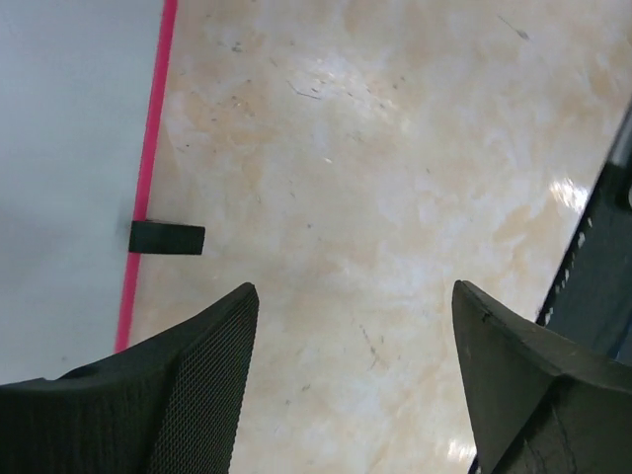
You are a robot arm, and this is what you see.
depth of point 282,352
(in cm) About 23.4 centimetres.
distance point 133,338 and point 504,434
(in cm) Somewhere around 18.5 centimetres.
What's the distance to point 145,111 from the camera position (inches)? I'd say 8.1 inches.
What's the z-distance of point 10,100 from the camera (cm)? It's roughly 19.7 centimetres from the lens.
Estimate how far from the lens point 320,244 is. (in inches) Roughly 9.0 inches.
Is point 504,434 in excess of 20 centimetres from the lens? No.
